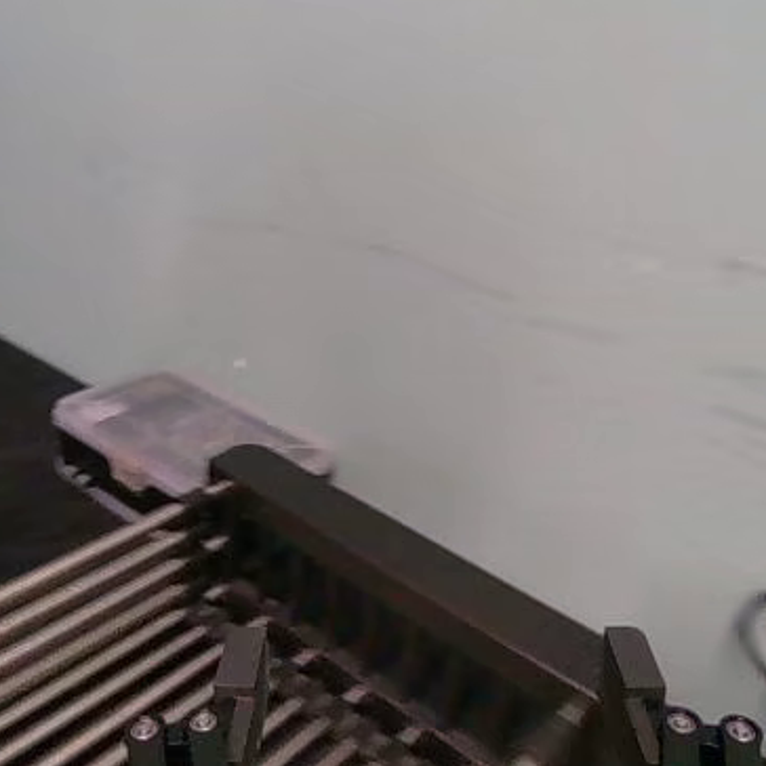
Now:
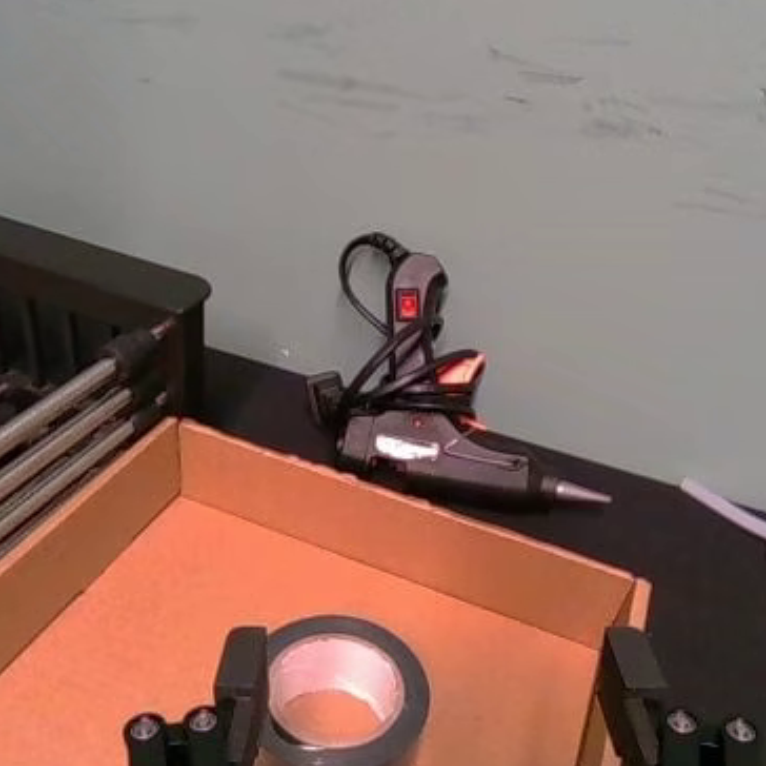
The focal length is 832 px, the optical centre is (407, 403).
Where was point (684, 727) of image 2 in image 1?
on the gripper
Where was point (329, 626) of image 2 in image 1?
out of view
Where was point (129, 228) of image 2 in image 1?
[494, 510]
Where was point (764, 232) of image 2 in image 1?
out of view
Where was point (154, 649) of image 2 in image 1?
out of view
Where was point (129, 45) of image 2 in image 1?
[539, 347]
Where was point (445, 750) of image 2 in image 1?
out of view
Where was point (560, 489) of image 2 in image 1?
out of view
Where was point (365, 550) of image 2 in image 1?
out of view
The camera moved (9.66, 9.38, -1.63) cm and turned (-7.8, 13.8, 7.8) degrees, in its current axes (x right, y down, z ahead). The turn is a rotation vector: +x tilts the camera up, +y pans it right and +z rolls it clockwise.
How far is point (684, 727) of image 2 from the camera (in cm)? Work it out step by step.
In image 1: it moves with the camera, so can't triangulate
Depth ≈ 15.4 cm
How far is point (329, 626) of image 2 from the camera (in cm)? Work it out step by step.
In image 1: out of view, so can't triangulate
Depth ≈ 27.6 cm
